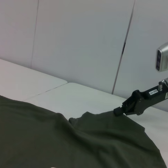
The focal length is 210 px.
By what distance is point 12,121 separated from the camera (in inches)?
19.19

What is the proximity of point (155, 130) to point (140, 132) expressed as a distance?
0.088 m

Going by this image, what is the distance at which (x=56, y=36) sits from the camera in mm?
882

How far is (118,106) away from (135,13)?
0.336 m

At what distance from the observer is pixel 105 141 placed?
46.6cm

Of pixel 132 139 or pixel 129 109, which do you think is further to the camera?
pixel 129 109

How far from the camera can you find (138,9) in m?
0.751

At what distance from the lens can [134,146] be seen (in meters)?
0.469

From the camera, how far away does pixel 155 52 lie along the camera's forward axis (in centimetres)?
75.9

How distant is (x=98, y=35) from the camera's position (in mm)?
820

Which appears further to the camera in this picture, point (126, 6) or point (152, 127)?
point (126, 6)

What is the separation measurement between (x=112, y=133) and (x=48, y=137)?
0.146m

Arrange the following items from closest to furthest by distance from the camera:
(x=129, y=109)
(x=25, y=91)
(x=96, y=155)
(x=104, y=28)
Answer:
(x=96, y=155) < (x=129, y=109) < (x=25, y=91) < (x=104, y=28)

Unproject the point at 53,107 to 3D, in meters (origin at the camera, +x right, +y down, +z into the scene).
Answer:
(-0.087, 0.066, 0.608)

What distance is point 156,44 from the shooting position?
75.2cm

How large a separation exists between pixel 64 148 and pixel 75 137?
5.1 cm

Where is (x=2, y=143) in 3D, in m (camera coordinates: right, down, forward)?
(-0.152, 0.112, 0.409)
